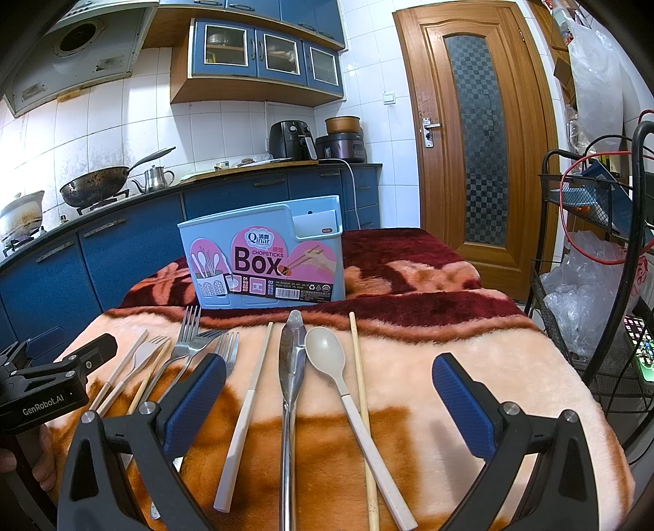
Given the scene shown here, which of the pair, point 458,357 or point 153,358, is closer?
point 458,357

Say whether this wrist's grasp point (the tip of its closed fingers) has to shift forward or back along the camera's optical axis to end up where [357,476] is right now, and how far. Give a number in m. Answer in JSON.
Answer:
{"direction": "back", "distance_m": 0.033}

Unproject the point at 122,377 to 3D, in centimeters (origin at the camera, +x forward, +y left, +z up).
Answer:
(16.5, 19.5, -8.9)

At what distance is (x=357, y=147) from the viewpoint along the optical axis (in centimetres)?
137.9

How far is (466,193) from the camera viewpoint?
1165mm

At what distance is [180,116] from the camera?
940 millimetres

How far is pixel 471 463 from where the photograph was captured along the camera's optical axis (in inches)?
3.49

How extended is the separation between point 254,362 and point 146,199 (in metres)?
0.710

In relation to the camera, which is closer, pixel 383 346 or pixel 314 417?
pixel 314 417

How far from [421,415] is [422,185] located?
1436 millimetres

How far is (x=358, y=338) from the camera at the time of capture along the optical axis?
0.204 meters

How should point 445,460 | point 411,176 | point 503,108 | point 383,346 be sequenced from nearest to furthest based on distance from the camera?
1. point 445,460
2. point 383,346
3. point 503,108
4. point 411,176

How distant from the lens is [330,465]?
0.104m

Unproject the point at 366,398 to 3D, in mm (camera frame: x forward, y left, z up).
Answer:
(147, -25, -73)

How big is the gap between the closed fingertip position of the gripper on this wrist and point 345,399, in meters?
0.034

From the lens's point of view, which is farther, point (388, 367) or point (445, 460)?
point (388, 367)

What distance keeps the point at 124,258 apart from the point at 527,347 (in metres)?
0.906

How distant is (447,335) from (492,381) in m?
0.061

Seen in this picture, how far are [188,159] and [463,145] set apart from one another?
1466 mm

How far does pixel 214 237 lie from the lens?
0.249 meters

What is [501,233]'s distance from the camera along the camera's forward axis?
1.129 m

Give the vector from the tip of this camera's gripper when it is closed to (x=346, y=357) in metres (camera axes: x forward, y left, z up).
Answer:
(0.056, -0.013, -0.020)

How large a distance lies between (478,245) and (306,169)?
101.6 centimetres

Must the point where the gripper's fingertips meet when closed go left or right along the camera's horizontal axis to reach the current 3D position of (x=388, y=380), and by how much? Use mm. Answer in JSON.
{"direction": "right", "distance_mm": 39}

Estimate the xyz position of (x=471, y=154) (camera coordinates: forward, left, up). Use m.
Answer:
(1.052, -0.768, 0.693)

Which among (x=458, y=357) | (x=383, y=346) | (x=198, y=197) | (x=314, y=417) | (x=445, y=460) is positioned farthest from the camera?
(x=198, y=197)

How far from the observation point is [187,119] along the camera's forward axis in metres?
0.974
